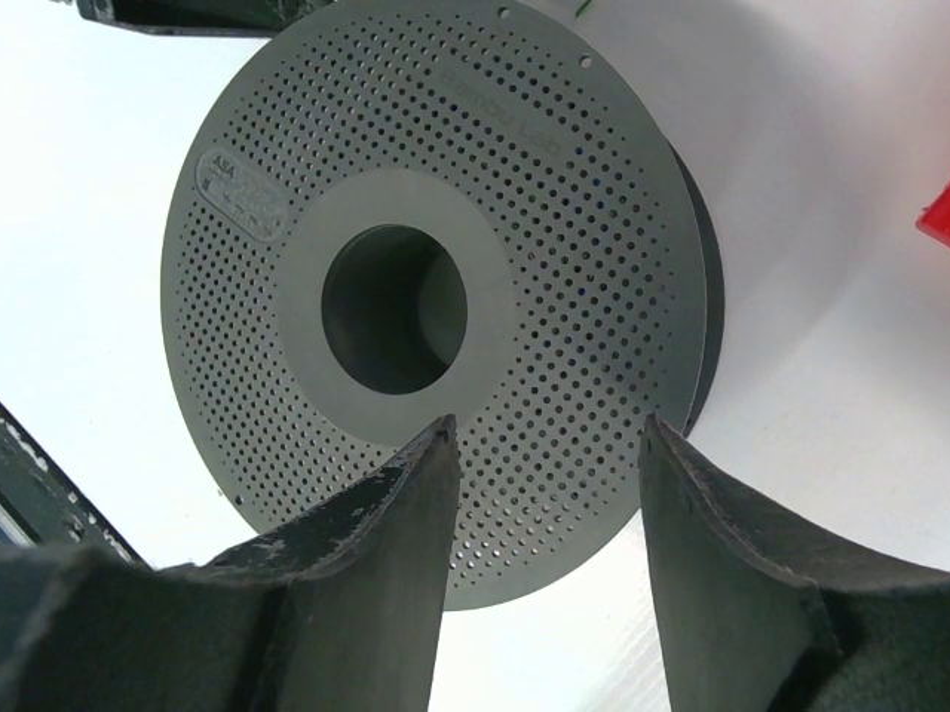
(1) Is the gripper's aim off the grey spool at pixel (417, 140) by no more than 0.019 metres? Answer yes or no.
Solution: No.
